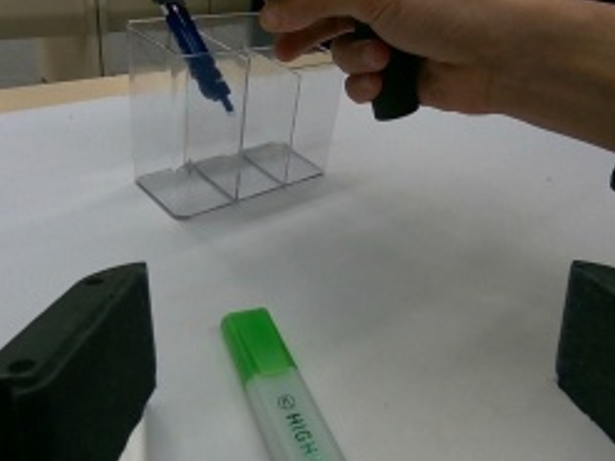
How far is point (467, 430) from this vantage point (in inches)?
9.18

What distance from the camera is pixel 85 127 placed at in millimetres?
414

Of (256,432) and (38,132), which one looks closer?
(256,432)

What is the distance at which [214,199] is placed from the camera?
0.340 meters

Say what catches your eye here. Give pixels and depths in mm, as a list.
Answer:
- holder [274,105]: 332 mm
- green highlighter [298,439]: 202 mm
- pen [199,55]: 279 mm

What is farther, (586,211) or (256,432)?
(586,211)

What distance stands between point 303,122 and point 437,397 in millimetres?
197

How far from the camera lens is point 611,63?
21.9 cm

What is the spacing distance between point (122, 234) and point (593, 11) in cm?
26.0

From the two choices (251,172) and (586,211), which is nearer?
(251,172)

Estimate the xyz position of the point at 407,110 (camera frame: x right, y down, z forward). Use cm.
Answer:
(5.2, -6.2, 28.0)

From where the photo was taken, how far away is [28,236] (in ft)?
0.982

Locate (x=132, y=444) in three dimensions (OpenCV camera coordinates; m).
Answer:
(-0.068, 0.083, 0.205)

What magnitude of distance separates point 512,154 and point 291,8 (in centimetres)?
31.0

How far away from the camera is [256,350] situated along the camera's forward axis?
0.777 feet

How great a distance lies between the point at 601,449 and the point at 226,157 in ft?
0.815

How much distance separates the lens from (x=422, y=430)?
0.754 ft

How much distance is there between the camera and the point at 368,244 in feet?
1.116
